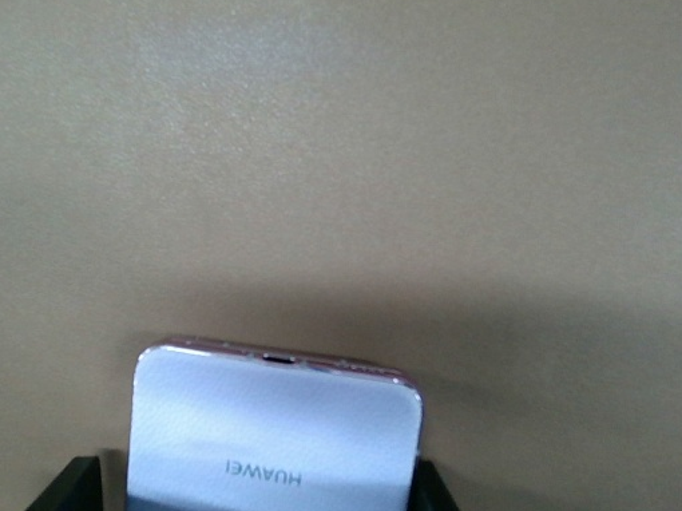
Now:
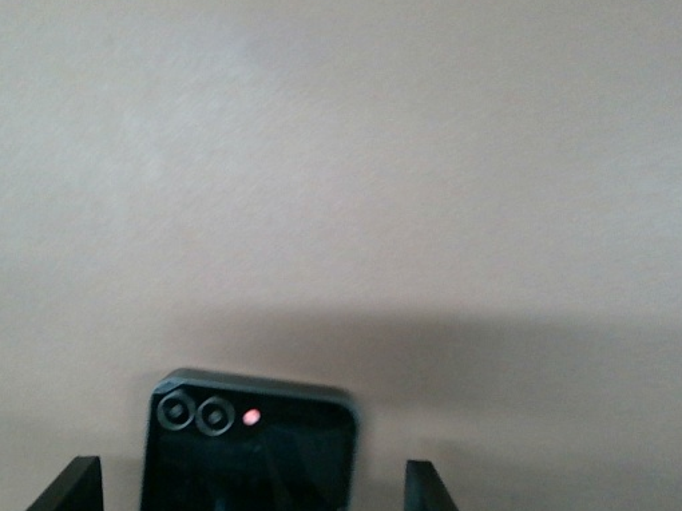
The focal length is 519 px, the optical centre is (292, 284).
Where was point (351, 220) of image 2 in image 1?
[416, 213]
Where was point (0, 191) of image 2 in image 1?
out of view
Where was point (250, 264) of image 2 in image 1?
[283, 255]
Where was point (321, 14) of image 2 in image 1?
out of view
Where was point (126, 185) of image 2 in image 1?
[136, 140]
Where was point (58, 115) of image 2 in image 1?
[58, 42]
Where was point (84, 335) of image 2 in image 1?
[71, 320]
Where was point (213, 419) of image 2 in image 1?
moved
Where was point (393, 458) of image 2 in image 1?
hidden
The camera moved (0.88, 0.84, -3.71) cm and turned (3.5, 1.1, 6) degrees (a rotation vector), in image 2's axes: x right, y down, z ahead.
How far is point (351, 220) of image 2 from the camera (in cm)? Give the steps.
In image 1: (416, 213)
Lens distortion: small
Without the rotation = (416, 213) rotated by (-3.5, -1.1, -6) degrees = (398, 233)
Shift in x = 398 - 351 = 47 px
Pixels from centre = 398 - 292 = 106 px
Depth = (focal length · move right - pixels from centre · move ahead) / shift = (519 · 0.88 - 106 · (-3.71)) / 47 = (456.72 - (-393.26)) / 47 = 849.98 / 47 = 18.1 cm
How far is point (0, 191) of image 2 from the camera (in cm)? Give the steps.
In image 1: out of view, so can't triangulate
Estimated depth ≈ 18.5 cm
